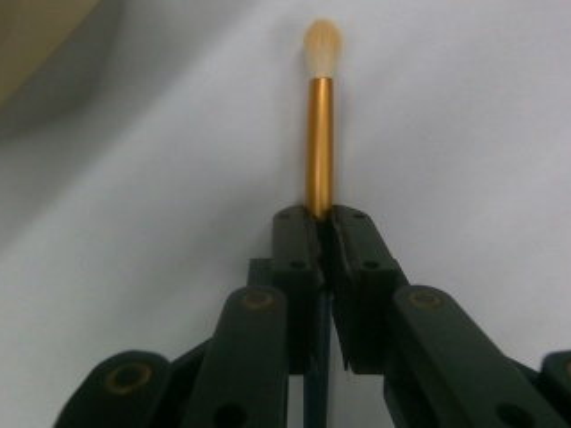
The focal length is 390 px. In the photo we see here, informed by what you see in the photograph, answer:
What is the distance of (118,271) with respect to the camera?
104 mm

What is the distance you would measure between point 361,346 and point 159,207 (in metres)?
0.06

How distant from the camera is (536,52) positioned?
111mm

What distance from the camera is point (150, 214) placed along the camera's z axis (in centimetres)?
10.3

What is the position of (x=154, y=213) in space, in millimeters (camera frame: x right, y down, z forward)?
(-35, 0, 103)

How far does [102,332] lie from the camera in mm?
106

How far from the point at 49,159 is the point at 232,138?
0.155 feet

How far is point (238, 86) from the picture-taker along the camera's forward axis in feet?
0.33

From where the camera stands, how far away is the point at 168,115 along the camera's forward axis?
100 mm

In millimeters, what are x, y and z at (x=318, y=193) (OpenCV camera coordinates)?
(8, -5, 99)

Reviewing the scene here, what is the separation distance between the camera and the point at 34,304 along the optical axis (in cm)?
10.3

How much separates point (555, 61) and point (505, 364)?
0.10m

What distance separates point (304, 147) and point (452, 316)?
6.0 centimetres

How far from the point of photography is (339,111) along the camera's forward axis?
0.11 m

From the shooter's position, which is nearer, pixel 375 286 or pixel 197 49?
pixel 375 286

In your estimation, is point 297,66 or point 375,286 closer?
point 375,286

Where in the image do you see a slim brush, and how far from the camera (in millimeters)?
(320, 134), 101 millimeters
